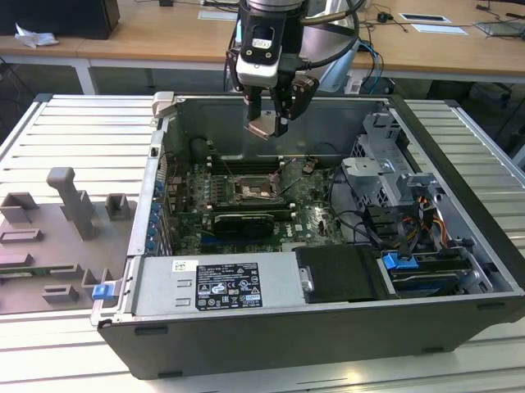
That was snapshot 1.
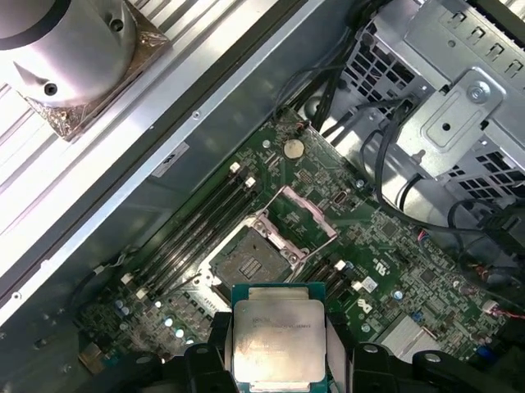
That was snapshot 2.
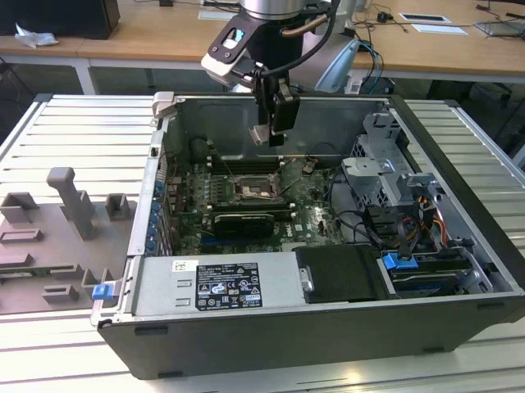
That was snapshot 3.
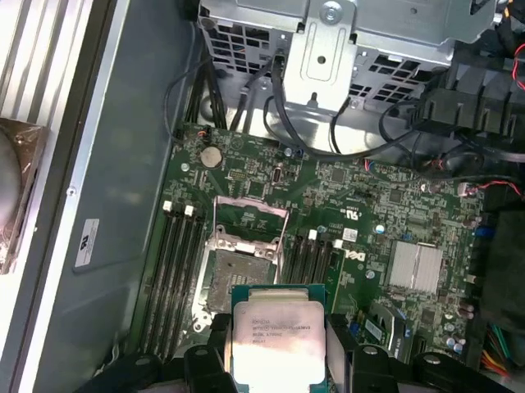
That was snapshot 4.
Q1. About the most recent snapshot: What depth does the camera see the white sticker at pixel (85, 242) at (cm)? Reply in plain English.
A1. It's about 20.0 centimetres away.

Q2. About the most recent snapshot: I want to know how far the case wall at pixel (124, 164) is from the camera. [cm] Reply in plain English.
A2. Estimated at 22.2 centimetres.

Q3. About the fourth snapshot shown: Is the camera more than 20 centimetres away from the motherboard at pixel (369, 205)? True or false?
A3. True

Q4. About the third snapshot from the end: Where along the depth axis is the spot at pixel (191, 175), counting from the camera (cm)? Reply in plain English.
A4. Estimated at 28.0 centimetres.

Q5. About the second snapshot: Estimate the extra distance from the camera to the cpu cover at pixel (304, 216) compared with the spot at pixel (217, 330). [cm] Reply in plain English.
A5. by 18.6 centimetres

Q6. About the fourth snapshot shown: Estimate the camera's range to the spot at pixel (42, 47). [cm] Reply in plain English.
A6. 34.9 centimetres, roughly.

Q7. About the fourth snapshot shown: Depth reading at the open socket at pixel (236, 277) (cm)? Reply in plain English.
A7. Looks like 30.5 centimetres.

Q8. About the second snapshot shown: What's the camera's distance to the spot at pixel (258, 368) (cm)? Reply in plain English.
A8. About 15.1 centimetres.

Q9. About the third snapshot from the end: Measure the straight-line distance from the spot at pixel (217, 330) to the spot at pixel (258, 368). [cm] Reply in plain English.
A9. Somewhere around 3.4 centimetres.

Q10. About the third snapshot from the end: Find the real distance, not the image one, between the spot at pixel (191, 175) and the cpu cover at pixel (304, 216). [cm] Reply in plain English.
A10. 11.7 centimetres

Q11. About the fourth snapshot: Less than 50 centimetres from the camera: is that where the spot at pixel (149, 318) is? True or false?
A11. True

